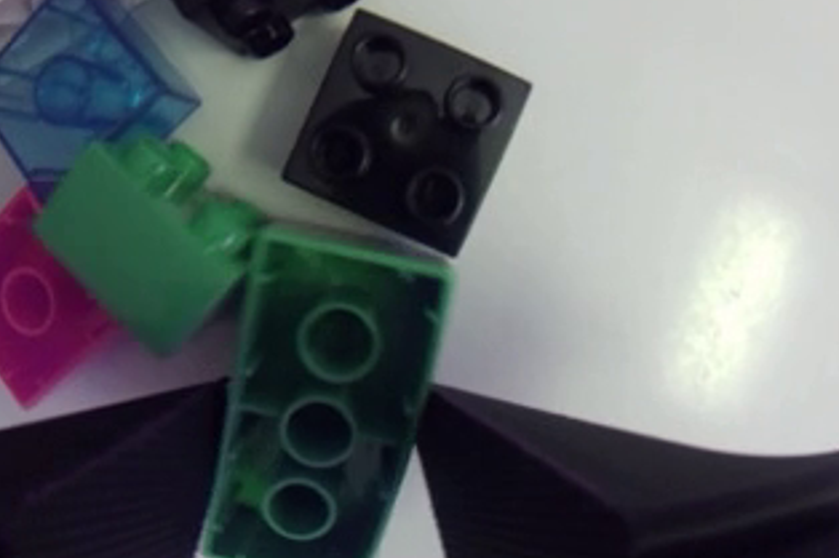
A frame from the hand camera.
**If this photo were turned upside down, which would then appear lower in it: the square black brick at pixel 420,105 or the small green brick at pixel 148,238?**
The square black brick.

**If a scanner read this picture from top to bottom, which of the square black brick at pixel 420,105 or the small green brick at pixel 148,238 would get scanned last?**
The small green brick.

**A point further along the ray from the small green brick at pixel 148,238 past the square black brick at pixel 420,105 lies on which side of the square black brick at pixel 420,105, left or right?**
Right.

**Nudge the pink brick at pixel 28,311 a little rightward in the picture: are the square black brick at pixel 420,105 and the pink brick at pixel 28,311 then further apart or closer together?**
Closer together.

**For someone behind the camera facing the same way, is the small green brick at pixel 148,238 on their right-hand side?**
No.

